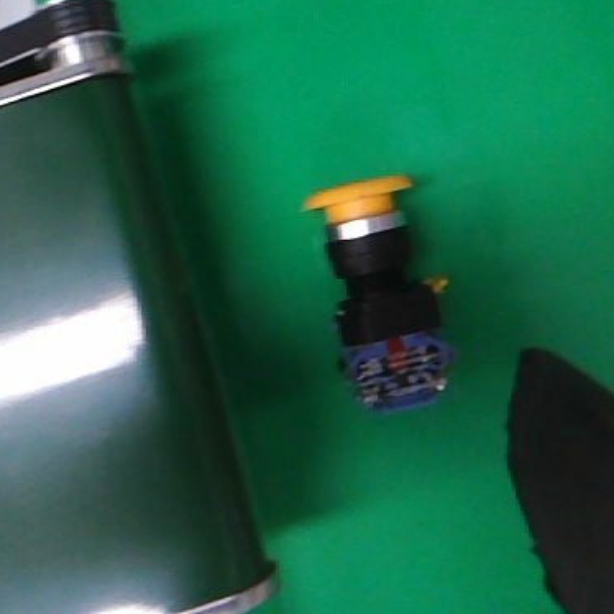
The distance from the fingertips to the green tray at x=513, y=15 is 0.24 m.
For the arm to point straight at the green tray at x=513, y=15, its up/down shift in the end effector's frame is 0.03 m up.
